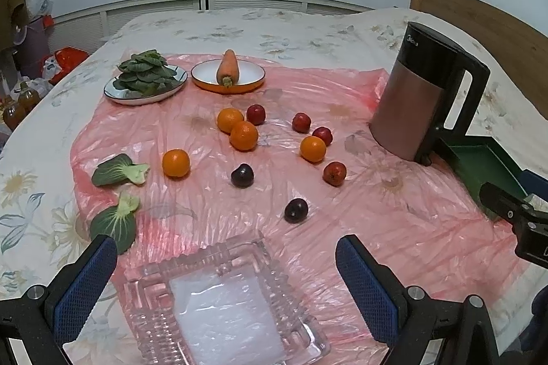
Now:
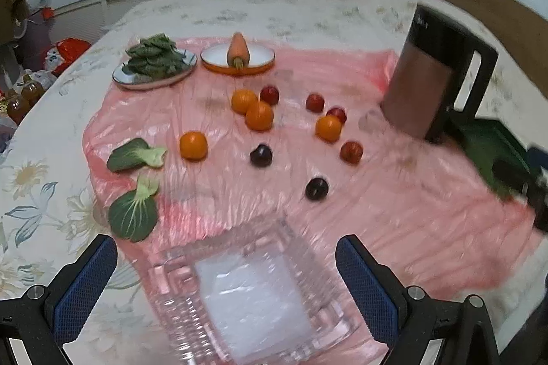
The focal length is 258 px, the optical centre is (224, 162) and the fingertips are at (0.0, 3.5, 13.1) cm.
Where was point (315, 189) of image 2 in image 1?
[294, 211]
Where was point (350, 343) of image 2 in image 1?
out of view
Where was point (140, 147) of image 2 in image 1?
[124, 163]
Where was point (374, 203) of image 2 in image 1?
[354, 226]
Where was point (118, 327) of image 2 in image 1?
[93, 338]
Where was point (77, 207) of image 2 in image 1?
[61, 219]
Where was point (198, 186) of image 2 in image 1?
[177, 204]
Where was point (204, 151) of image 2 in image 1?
[186, 170]
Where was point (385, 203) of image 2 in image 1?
[366, 225]
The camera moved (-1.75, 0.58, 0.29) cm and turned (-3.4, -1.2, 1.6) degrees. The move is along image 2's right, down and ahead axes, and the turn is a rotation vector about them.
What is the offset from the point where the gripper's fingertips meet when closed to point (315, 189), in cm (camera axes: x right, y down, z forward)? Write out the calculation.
Same point in image 1: (294, 211)
Lens distortion: too large to triangulate
Estimated depth ≈ 28.0 cm
Right of the camera ≈ 10.3 cm
Down from the camera ≈ 3.1 cm
From the fingertips = (right, down, depth) - fingertips = (10.3, 3.1, 28.0) - (0.0, 3.5, 13.1) = (10.3, -0.4, 14.9) cm
Between the fingers? no
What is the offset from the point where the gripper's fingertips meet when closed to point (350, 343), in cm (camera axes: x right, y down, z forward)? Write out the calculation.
Same point in image 1: out of view, so can't triangulate
Estimated depth ≈ 16.5 cm
Right of the camera ≈ 11.0 cm
Down from the camera ≈ 15.9 cm
From the fingertips = (right, down, depth) - fingertips = (11.0, 15.9, 16.5) - (0.0, 3.5, 13.1) = (11.0, 12.4, 3.4) cm
Between the fingers? no
